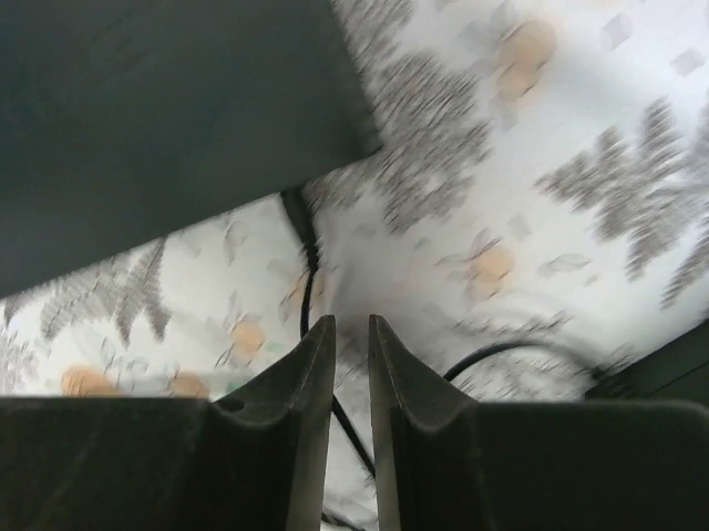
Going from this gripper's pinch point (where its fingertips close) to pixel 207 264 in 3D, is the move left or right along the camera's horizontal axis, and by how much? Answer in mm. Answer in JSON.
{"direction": "left", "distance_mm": 53}

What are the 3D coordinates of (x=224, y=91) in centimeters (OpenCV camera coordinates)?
(-3.4, -4.7, 11.4)

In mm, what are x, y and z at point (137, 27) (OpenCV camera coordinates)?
(-54, -61, 107)

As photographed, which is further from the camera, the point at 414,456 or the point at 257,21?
the point at 257,21

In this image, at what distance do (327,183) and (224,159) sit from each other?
1.25 inches

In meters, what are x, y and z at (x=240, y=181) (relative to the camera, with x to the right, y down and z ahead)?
(-0.035, -0.027, 0.132)

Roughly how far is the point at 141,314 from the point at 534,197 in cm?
15.4

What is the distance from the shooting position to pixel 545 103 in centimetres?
11.4

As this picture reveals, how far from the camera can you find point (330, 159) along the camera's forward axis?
133 millimetres

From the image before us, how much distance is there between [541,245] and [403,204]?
0.042 meters

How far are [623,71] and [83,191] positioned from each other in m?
0.152

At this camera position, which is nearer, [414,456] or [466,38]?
[414,456]

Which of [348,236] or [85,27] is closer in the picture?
[85,27]

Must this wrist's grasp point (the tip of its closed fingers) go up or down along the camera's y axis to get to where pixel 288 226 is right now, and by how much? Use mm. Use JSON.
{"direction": "up", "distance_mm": 34}

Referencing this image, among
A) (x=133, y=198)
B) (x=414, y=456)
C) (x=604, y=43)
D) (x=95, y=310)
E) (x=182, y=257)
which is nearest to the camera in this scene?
(x=414, y=456)

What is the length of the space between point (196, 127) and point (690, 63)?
125 mm

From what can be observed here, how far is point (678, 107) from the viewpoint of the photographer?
10.7 centimetres

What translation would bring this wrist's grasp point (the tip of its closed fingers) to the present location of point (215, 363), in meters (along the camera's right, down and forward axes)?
(-0.056, 0.019, 0.028)

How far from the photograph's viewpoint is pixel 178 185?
0.128 metres

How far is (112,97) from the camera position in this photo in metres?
0.115

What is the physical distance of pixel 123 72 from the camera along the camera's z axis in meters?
0.112

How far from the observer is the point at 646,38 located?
0.341ft

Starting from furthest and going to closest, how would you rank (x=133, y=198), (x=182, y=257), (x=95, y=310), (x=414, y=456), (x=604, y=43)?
(x=95, y=310) → (x=182, y=257) → (x=133, y=198) → (x=604, y=43) → (x=414, y=456)

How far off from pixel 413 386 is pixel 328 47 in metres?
0.092

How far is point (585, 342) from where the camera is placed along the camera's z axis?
13.5cm

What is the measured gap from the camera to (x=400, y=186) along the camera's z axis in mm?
132

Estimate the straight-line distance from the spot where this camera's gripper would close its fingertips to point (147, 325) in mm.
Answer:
90
